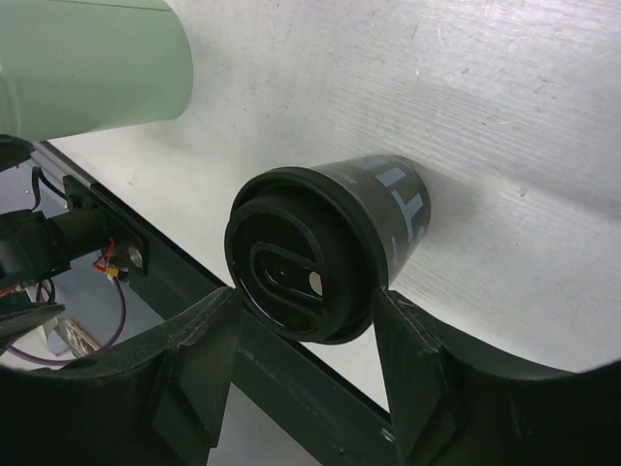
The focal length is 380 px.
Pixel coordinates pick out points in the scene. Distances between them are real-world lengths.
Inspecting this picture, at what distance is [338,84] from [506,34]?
0.100m

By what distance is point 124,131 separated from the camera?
42.6 cm

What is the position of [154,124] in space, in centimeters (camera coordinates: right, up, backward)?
(-15.6, 10.9, -38.7)

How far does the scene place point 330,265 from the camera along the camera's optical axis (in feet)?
0.496

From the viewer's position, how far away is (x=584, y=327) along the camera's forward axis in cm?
20.8

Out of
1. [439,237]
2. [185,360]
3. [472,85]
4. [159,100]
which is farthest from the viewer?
[159,100]

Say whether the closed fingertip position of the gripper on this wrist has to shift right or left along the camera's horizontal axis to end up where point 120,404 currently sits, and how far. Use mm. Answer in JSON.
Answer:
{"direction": "left", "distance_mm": 25}

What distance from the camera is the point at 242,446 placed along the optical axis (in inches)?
20.82

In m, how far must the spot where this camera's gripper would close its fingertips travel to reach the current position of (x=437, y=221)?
0.125

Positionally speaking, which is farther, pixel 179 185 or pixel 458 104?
pixel 179 185

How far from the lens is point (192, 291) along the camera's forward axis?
1.507 ft

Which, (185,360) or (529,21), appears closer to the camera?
(185,360)

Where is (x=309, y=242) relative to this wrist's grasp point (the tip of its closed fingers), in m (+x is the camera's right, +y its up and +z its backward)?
(0.003, 0.015, -0.003)

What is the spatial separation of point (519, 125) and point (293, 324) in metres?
0.151

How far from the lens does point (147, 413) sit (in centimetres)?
6.6

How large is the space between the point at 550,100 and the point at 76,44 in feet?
0.940

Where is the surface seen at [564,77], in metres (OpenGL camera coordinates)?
(0.119, 0.072, -0.175)

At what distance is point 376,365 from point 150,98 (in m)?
0.288

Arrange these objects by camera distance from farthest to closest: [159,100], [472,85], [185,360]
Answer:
[159,100] → [472,85] → [185,360]

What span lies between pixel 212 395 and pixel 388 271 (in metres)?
0.090

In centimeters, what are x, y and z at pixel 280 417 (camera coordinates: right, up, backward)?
(-3.2, -21.7, -44.3)

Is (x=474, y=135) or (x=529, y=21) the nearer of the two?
(x=529, y=21)

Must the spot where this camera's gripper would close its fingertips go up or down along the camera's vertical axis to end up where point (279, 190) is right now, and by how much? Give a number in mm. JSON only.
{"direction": "up", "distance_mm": 37}

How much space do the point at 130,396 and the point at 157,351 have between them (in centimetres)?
2.0

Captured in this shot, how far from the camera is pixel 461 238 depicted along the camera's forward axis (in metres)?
0.233

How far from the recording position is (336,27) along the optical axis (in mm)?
233

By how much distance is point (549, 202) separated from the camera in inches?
7.77
